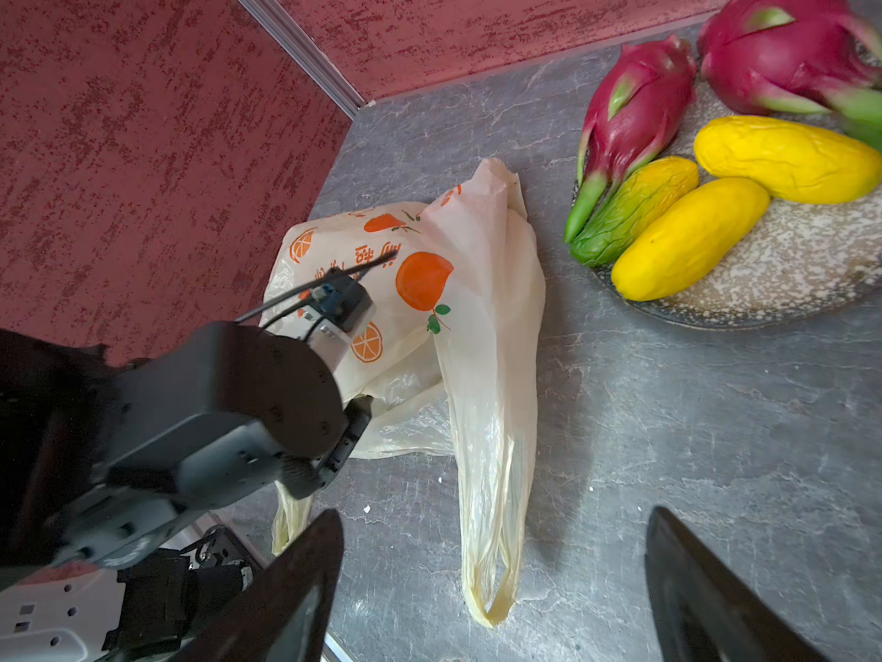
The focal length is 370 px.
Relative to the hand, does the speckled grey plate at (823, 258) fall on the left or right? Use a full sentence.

Horizontally, the speckled grey plate at (823, 258) is offset from the gripper to the right.

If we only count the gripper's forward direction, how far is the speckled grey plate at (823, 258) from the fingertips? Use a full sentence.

Along the gripper's pointing direction, the speckled grey plate at (823, 258) lies ahead of the fingertips by 206mm.

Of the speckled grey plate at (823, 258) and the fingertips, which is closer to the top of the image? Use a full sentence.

The speckled grey plate at (823, 258) is nearer the top of the image than the fingertips.

